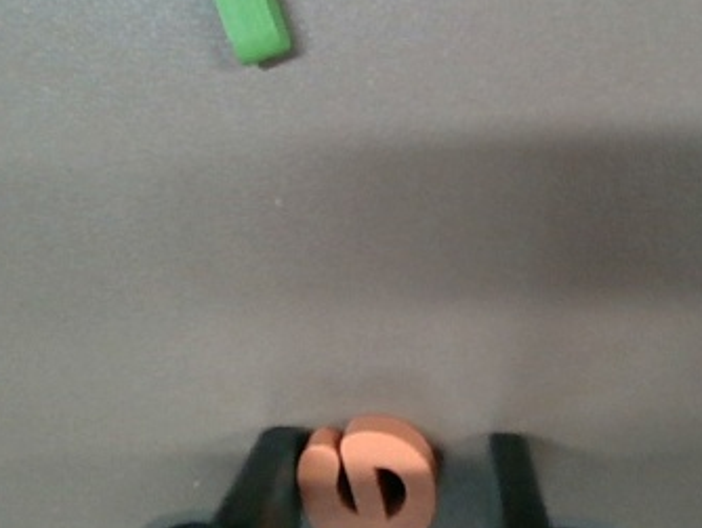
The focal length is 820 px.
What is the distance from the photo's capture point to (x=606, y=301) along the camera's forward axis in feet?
0.48

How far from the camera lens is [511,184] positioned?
144 mm

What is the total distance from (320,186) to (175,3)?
4.1 centimetres

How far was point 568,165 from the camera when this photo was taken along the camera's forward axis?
14.1 centimetres

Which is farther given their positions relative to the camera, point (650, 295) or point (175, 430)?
point (175, 430)

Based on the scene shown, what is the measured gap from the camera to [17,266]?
0.16 m

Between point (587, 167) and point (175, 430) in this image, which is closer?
point (587, 167)

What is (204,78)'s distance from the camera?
0.15 metres

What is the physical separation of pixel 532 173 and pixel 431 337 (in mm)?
36

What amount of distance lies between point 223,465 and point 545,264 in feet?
0.25

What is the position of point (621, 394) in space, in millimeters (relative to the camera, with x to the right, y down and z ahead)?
(51, 25, 151)

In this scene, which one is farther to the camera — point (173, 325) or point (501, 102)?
point (173, 325)

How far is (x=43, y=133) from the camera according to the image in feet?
0.51

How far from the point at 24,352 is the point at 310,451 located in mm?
60

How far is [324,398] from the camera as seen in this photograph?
0.16 metres

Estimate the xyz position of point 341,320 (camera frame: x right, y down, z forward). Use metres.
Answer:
(-0.001, 0.010, 0.156)

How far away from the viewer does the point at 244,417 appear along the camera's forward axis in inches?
6.48

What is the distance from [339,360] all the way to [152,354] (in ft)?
0.12

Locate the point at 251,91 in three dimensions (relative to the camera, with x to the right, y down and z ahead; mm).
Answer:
(-18, -31, 147)

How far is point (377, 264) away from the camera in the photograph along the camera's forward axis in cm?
15.2

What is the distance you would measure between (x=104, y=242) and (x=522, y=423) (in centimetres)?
8.6
